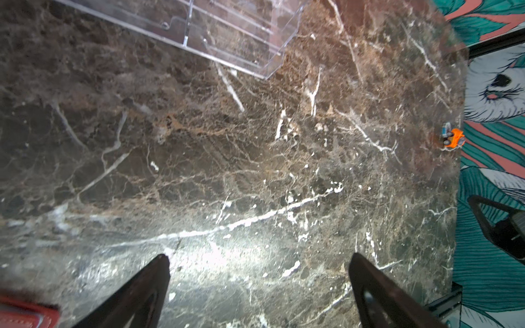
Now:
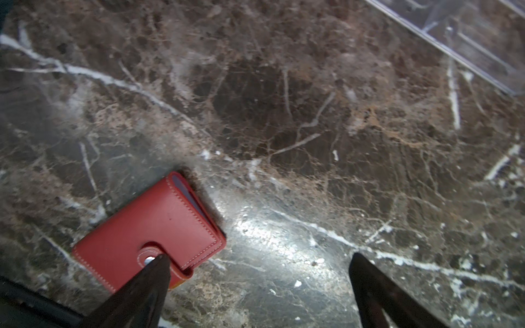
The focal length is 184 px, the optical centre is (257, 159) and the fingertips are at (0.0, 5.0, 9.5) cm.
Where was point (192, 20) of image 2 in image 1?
out of view
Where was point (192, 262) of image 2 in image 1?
out of view
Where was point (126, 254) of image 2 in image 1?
out of view
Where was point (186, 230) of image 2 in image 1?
out of view
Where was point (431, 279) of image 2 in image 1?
[274, 222]
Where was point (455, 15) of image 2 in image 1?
[206, 30]
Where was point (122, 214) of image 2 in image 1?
out of view
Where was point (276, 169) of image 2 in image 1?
[93, 205]
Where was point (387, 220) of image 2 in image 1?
[225, 198]
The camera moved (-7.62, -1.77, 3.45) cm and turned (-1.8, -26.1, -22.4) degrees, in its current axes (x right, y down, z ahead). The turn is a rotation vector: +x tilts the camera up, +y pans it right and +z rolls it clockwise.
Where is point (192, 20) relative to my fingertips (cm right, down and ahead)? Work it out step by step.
In image 1: out of view, so can't triangulate
Depth ≈ 14.8 cm
Right of the camera ≈ -5.2 cm
Down from the camera ≈ -10.5 cm
From the fingertips = (right, down, depth) - fingertips = (-5.2, -10.5, 14.8) - (0.0, 5.0, 9.5) = (-5.2, -15.5, 5.3) cm
Between the fingers? no
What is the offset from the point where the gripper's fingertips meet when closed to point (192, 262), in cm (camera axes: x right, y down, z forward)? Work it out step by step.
In image 1: out of view, so can't triangulate
Depth ≈ 16.1 cm
Right of the camera ≈ -5.7 cm
Down from the camera ≈ 8.5 cm
From the fingertips = (right, down, depth) - fingertips = (-5.7, 8.5, 16.1) - (0.0, 5.0, 9.5) = (-5.7, 3.5, 6.6) cm
Between the fingers? no
